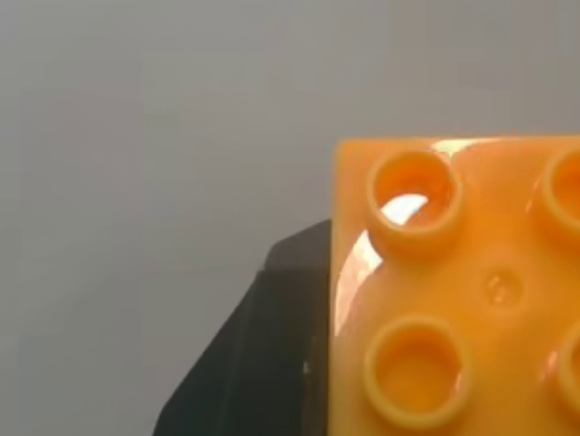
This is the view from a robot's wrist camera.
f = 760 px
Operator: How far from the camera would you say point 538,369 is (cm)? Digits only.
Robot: 6.8
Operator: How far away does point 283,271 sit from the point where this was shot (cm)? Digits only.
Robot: 8.1
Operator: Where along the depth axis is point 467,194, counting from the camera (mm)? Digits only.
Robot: 76
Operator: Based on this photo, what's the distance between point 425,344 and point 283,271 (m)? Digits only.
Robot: 0.018
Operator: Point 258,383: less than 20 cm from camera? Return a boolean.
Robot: true
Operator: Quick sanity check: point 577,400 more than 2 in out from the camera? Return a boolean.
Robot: true
